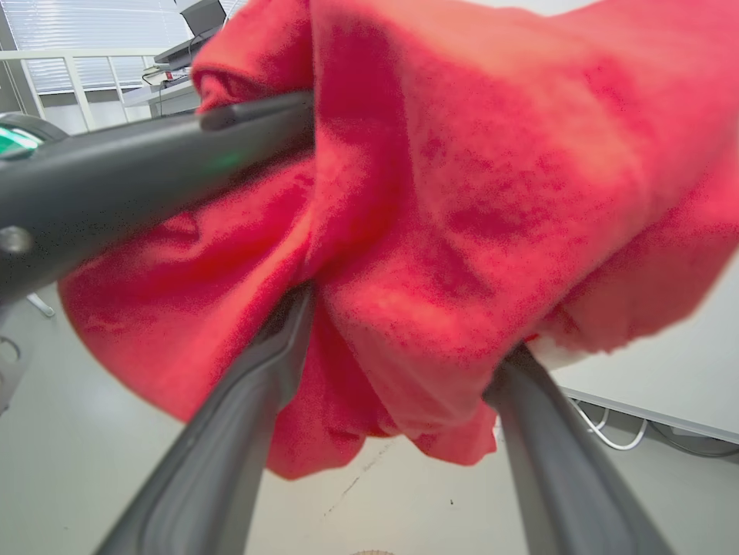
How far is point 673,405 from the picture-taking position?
1.954ft

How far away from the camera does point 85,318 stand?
0.097 metres

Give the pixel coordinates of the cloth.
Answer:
(488, 154)

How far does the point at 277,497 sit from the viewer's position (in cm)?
69.4

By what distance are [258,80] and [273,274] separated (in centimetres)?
4.5

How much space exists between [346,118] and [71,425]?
123.0 cm

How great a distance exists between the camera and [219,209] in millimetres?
89

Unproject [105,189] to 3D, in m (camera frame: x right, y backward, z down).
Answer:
(-0.052, -0.076, -0.017)

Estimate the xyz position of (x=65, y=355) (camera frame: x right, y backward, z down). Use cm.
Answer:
(-91.8, -116.1, 23.6)

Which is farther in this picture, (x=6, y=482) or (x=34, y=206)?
(x=6, y=482)

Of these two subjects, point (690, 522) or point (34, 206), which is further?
point (690, 522)

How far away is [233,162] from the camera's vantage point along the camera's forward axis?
0.085 m

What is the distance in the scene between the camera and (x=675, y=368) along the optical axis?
572 millimetres

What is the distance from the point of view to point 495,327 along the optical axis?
7.3 cm

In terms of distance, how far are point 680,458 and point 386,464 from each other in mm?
539

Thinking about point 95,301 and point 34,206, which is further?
point 95,301

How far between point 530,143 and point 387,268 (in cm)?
3.9

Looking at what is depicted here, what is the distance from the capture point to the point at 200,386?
9.1 cm
